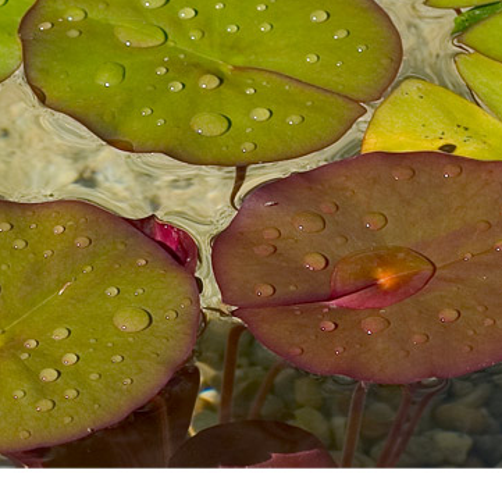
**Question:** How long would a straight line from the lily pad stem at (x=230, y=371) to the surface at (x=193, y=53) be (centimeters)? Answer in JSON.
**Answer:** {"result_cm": 12.3}

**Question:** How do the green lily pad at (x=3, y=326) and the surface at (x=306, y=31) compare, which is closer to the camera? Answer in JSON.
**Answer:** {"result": "green lily pad at (x=3, y=326)"}

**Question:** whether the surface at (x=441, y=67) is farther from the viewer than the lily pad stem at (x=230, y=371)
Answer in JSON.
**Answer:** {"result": true}

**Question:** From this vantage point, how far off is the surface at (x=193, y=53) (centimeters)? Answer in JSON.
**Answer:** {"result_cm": 61.7}

